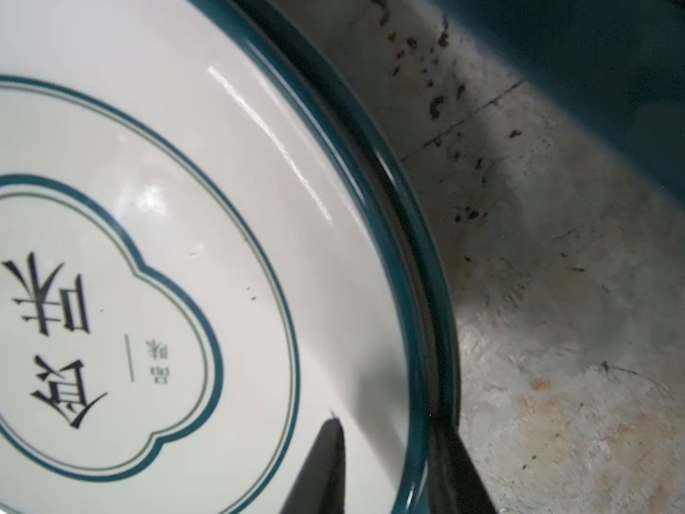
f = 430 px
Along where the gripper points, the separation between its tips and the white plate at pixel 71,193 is 1.3 inches.
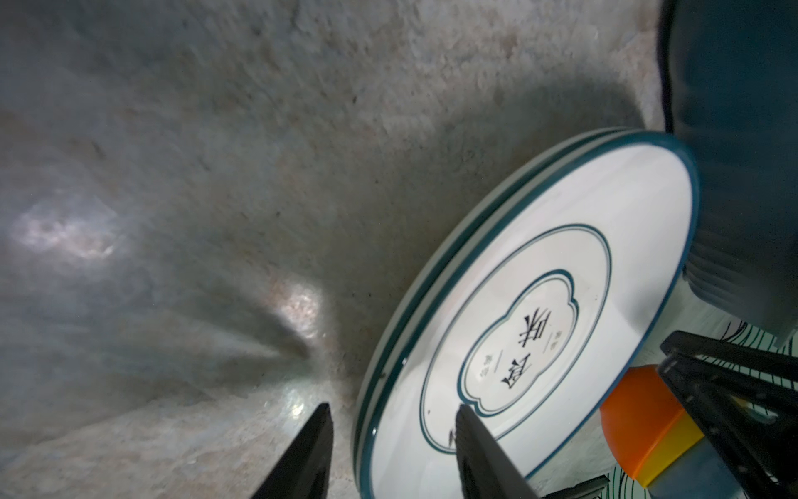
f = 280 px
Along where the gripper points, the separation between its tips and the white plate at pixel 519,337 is 1.8 inches.
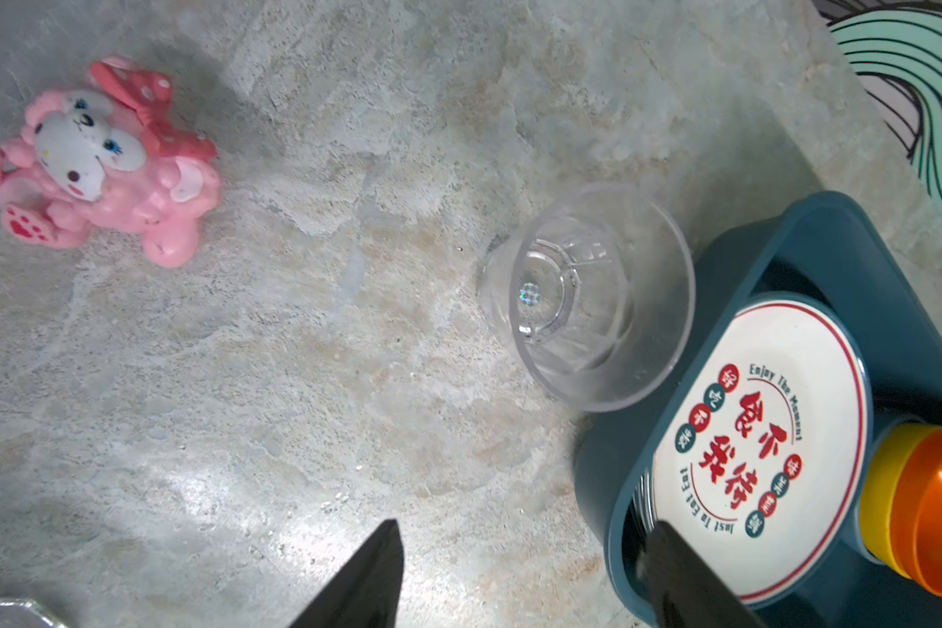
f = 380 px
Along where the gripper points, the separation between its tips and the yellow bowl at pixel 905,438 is 6.0 inches.
